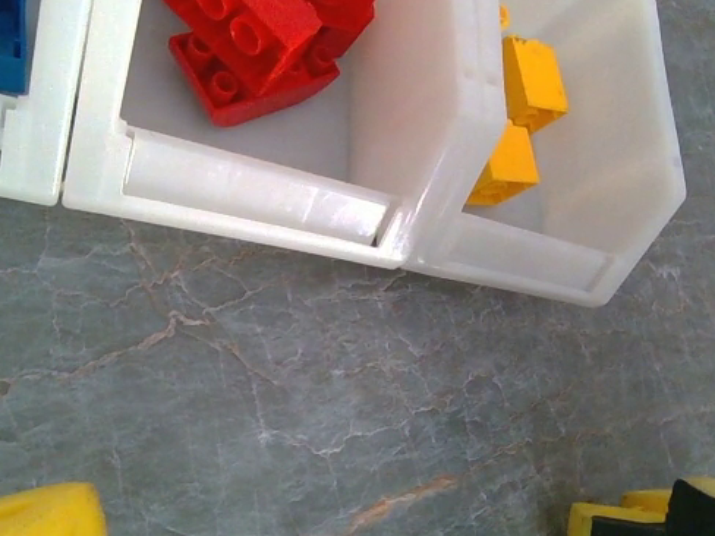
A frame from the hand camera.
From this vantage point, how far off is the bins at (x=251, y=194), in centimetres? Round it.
~19 centimetres.
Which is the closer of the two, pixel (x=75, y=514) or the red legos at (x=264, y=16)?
Pixel (x=75, y=514).
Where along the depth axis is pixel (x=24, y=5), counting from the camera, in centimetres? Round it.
~18 centimetres.
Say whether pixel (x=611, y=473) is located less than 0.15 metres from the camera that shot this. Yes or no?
No.
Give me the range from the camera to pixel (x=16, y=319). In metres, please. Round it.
~0.18 metres.
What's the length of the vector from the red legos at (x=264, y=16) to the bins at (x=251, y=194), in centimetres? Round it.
~6 centimetres.
